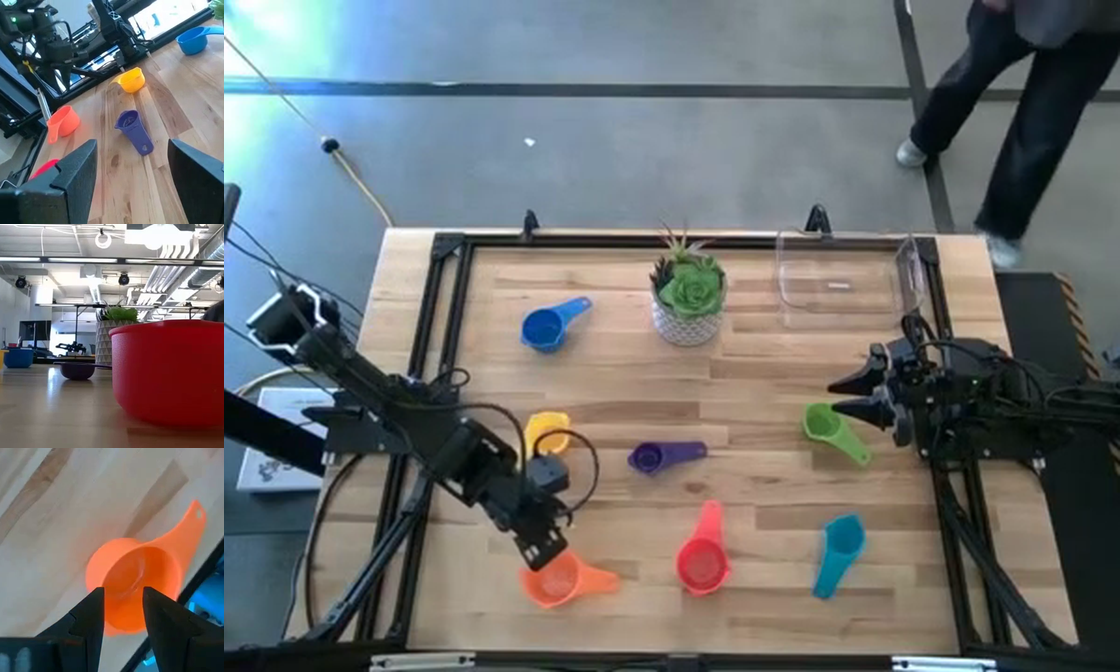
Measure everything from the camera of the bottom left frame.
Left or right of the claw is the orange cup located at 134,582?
Right.

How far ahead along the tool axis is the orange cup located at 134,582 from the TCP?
Around 0.104 m.

